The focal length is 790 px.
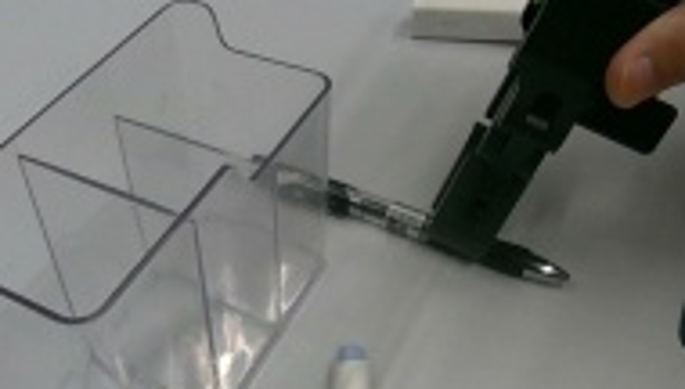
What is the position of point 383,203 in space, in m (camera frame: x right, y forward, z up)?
(0.016, 0.331, -0.004)

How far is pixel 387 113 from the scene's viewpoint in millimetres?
385

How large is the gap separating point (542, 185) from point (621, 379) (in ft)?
0.324

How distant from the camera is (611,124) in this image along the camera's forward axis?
26.3cm

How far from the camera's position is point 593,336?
29.2 cm

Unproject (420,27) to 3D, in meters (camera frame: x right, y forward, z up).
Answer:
(0.040, 0.428, 0.089)

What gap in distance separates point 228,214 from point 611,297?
0.543ft

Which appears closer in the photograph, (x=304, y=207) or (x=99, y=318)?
(x=99, y=318)

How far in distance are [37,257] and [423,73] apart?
23.9 centimetres

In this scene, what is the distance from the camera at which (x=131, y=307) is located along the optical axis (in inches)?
6.95

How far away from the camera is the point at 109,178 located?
0.840ft

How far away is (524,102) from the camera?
0.247m

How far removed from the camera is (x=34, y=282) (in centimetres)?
22.8

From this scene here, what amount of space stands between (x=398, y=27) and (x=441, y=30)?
0.026 meters

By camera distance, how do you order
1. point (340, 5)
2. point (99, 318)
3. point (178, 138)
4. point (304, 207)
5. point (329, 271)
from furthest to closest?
point (340, 5), point (329, 271), point (304, 207), point (178, 138), point (99, 318)

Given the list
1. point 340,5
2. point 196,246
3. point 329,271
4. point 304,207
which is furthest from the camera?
point 340,5

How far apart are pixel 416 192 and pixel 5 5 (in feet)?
0.929

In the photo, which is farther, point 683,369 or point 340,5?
point 340,5

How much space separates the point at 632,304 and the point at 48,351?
0.218m

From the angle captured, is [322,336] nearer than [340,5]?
Yes

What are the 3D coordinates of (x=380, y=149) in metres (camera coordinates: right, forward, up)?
(0.016, 0.366, 0.020)

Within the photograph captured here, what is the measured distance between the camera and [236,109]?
0.280 meters

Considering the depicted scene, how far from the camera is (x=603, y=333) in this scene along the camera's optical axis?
29.3 cm
